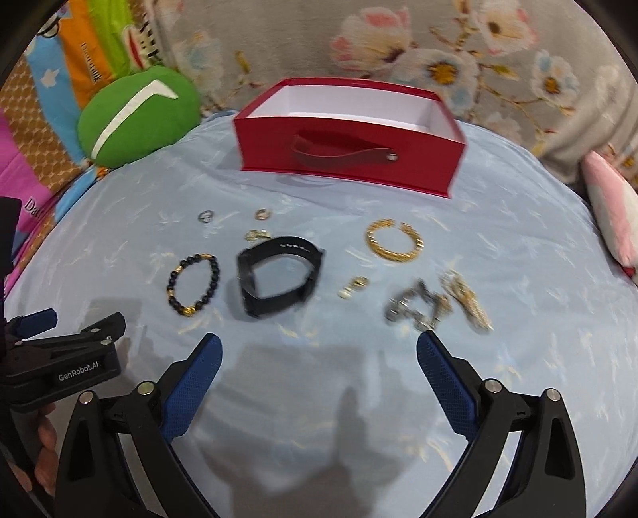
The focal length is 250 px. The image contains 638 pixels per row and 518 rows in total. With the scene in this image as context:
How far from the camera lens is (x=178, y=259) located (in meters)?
0.236

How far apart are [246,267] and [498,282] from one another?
0.838 feet

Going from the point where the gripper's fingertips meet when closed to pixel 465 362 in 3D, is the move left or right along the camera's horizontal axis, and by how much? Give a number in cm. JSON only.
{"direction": "right", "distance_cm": 5.5}

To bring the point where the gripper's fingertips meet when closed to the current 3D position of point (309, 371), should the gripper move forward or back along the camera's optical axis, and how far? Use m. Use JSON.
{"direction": "forward", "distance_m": 0.039}

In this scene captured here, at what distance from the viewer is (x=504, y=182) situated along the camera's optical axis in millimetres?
374

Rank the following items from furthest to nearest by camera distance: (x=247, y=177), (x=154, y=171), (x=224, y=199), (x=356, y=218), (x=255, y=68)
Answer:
(x=255, y=68) > (x=154, y=171) > (x=247, y=177) > (x=224, y=199) > (x=356, y=218)

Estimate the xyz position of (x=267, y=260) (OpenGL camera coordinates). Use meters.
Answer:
(-0.051, 0.007, -0.235)

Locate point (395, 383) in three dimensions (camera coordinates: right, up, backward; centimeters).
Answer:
(5.4, -8.4, -16.0)

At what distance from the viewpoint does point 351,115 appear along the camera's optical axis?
465 mm

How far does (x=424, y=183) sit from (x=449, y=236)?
3.83 inches

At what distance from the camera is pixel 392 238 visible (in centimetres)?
25.8

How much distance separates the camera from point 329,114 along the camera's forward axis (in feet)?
1.546

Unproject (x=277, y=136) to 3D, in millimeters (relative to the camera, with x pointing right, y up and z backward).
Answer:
(-60, 182, -304)

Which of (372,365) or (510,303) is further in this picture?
(510,303)

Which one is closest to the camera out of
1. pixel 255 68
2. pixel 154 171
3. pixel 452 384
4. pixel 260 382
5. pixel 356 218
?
pixel 452 384

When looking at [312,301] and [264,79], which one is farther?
[264,79]

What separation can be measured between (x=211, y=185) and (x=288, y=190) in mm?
120

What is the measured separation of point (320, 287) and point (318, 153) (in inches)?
7.86

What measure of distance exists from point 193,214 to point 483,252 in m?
0.363

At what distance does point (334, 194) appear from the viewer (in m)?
0.311

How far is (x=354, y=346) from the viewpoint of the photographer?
0.180 meters

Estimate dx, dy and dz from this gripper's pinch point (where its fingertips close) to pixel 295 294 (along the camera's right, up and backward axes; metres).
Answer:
(-0.020, 0.016, -0.060)

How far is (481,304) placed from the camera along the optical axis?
0.667ft

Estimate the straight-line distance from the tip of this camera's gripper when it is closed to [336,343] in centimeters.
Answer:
5.8

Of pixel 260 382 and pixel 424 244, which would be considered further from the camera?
pixel 424 244

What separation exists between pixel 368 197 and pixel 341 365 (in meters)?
0.217

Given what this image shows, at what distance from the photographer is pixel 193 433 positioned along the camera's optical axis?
0.130 meters
